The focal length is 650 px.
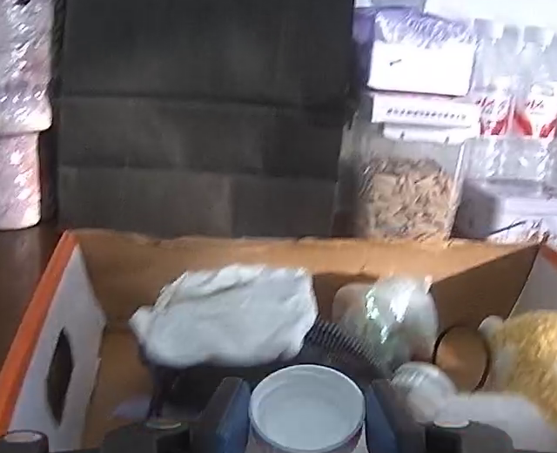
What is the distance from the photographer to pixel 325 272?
1.388 ft

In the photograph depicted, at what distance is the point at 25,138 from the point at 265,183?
8.90 inches

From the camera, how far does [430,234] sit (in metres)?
0.61

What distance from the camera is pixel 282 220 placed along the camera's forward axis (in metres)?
0.59

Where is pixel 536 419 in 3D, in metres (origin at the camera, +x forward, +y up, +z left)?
(0.272, -0.088, -0.118)

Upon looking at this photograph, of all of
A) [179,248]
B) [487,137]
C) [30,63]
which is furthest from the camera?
[487,137]

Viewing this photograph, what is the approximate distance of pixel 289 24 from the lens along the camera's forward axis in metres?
0.54

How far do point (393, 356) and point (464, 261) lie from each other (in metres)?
0.10

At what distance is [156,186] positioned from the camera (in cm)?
57.7

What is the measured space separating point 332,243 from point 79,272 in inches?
6.31

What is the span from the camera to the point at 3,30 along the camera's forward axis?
0.51 m

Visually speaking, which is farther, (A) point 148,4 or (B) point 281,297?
(A) point 148,4

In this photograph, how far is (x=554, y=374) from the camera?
293 mm

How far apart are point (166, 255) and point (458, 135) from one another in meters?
0.29

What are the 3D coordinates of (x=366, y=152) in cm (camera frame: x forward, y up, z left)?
(58.7, 6.8, -8.0)

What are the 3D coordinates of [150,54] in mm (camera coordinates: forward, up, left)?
(546, 149, 112)

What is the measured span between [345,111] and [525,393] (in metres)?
0.34

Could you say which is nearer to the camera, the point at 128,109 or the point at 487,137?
the point at 128,109

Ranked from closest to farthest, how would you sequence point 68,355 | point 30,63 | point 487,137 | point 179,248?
point 68,355, point 179,248, point 30,63, point 487,137

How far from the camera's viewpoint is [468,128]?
1.774ft

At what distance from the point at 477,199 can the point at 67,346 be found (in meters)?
0.43

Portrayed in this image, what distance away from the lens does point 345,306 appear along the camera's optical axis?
389 millimetres

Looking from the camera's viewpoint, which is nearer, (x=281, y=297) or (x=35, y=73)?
(x=281, y=297)
